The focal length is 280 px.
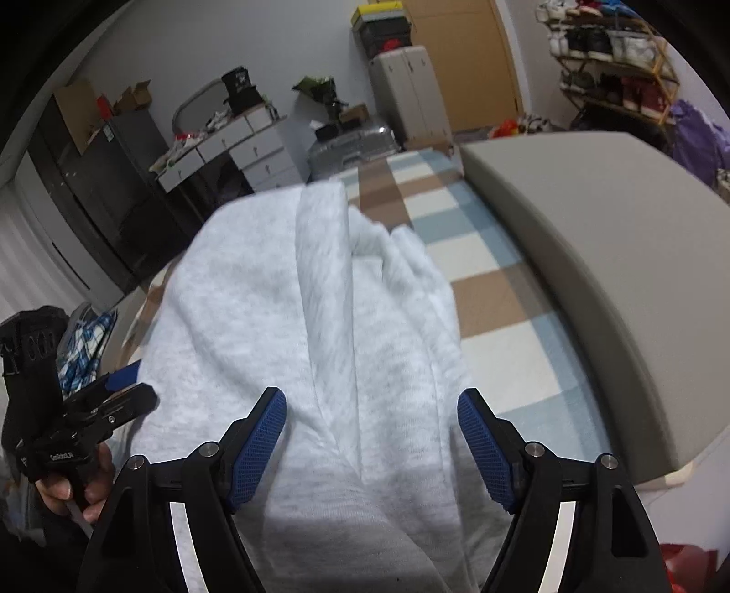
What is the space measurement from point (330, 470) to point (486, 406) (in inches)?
2.74

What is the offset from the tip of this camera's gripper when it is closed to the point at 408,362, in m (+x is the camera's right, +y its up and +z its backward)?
(0.017, 0.013, -0.011)

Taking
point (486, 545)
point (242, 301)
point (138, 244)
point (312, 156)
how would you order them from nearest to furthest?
point (486, 545) < point (242, 301) < point (312, 156) < point (138, 244)

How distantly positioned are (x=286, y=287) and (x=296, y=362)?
0.148 feet

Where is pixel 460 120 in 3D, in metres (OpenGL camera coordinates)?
(0.650, 1.463, -1.656)

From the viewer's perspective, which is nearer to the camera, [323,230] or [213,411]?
[213,411]

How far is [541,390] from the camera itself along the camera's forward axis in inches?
6.06

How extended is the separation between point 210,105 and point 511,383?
7.654 feet

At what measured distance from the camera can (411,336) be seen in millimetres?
153

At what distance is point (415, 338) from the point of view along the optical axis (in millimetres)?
152

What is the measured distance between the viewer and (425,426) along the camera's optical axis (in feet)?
0.398

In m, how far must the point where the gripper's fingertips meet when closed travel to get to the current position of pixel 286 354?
0.049

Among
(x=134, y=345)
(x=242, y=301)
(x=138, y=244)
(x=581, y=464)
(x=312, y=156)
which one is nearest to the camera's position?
(x=581, y=464)

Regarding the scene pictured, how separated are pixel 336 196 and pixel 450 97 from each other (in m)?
2.098

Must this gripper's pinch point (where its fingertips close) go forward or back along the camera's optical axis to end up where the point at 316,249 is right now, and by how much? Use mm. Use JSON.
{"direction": "forward", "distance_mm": 27}

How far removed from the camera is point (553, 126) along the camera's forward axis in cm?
120.3

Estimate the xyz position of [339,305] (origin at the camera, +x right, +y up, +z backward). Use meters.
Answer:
(-0.018, 0.005, -0.145)

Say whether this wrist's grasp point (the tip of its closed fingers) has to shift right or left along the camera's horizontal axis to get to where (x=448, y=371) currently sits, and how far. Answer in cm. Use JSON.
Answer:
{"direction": "right", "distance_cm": 4.1}

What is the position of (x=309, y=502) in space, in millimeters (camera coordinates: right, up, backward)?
(-26, -75, -94)

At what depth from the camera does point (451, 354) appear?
0.509 ft

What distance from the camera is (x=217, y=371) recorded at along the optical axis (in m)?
0.137

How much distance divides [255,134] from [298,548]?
1860 mm

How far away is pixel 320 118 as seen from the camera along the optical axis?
160.6 cm

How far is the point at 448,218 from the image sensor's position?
302mm

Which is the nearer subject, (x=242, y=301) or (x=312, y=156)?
(x=242, y=301)

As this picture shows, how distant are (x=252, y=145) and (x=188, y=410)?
1.772 m

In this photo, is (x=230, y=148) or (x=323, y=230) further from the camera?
(x=230, y=148)
